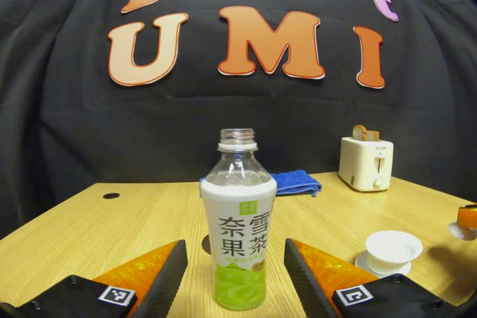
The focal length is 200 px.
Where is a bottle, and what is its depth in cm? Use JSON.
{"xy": [238, 186], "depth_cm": 14.0}
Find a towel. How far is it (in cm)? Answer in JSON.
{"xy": [295, 182], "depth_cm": 57.1}
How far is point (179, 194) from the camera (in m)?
0.558
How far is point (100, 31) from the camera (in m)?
0.535
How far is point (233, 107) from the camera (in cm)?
64.6
